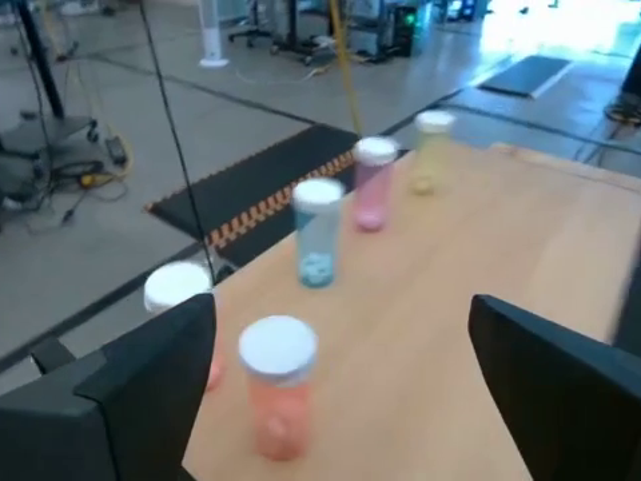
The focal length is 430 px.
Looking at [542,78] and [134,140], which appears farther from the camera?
[542,78]

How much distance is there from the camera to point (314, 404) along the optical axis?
19.4 centimetres

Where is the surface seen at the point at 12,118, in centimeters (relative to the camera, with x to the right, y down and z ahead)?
(-201.2, -79.9, 271.8)

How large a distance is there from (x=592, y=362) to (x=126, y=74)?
4.44 metres

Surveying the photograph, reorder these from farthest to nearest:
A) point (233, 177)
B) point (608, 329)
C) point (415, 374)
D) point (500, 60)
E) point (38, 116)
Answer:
point (500, 60) > point (38, 116) > point (233, 177) > point (608, 329) > point (415, 374)

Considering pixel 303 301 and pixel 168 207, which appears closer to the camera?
pixel 303 301

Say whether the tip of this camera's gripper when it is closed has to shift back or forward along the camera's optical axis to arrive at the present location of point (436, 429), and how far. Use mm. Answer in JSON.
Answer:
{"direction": "forward", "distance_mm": 77}

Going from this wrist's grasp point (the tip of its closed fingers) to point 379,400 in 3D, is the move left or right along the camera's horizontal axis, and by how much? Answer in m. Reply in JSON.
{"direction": "right", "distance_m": 0.022}

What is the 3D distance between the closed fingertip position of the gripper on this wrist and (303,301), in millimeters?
140

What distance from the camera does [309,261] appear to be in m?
0.25

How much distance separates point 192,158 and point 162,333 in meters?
2.63

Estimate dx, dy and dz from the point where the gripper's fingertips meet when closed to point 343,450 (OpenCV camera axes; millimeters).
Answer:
(4, 66, 67)

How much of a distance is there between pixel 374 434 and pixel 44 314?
1.72m

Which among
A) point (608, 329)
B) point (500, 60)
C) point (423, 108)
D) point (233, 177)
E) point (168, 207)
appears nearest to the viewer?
point (608, 329)

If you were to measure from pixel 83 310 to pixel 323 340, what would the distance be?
1.62m

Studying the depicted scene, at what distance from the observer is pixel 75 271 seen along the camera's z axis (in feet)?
5.70

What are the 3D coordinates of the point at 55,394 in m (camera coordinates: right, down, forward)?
(-0.037, 0.022, 0.059)

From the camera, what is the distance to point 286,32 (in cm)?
447.7

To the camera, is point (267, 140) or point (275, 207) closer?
point (275, 207)

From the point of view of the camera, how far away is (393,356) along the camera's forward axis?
21.9 cm

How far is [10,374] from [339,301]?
1.54 meters

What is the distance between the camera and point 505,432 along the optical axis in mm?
187

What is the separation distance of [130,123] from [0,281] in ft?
5.36

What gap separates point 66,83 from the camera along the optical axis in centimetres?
329.8

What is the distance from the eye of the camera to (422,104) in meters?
3.30

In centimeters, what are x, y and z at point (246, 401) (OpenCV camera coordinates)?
(-3.4, 7.3, 19.3)

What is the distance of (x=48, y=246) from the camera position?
6.109 ft
